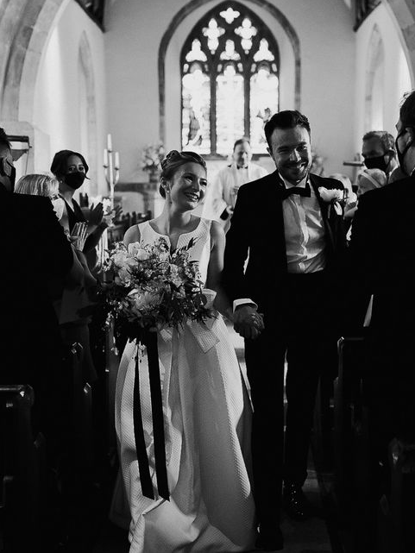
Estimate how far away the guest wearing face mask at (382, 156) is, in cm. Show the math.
Edges: (376, 130), (388, 182)
Physical span ≈ 30.7 cm
Span in the image = √((388 − 376)² + (182 − 130)²) = 53 px
Focal length ≈ 770 px
Depth = focal length × physical span ÷ span in the image = 770 × 30.7 ÷ 53 = 446.0 cm
